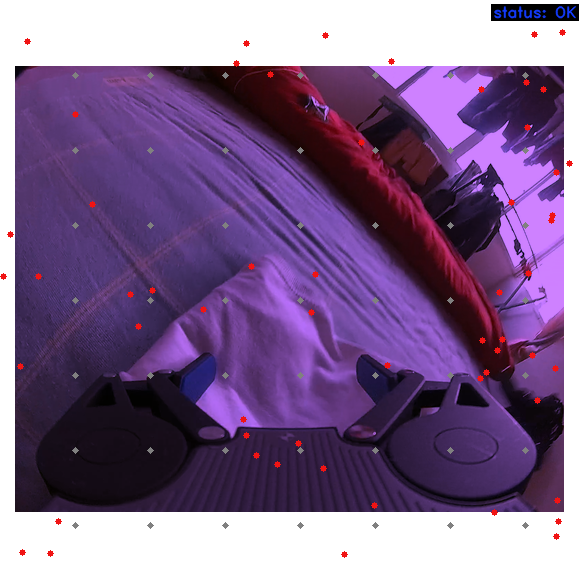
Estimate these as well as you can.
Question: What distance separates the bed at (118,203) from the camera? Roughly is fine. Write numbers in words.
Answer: eighteen centimetres

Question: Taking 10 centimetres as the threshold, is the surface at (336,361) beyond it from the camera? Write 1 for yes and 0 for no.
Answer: 1

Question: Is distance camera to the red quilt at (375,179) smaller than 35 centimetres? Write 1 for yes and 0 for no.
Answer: 0

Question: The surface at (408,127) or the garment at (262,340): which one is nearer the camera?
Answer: the garment at (262,340)

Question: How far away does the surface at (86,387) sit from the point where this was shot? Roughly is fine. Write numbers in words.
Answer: ten centimetres

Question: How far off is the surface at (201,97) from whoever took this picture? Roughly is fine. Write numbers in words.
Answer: forty-one centimetres

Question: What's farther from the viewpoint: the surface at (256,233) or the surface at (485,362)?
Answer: the surface at (485,362)

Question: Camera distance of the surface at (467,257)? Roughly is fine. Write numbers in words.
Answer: one hundred thirty-one centimetres

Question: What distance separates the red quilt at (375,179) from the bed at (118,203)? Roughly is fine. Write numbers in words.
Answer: sixty centimetres

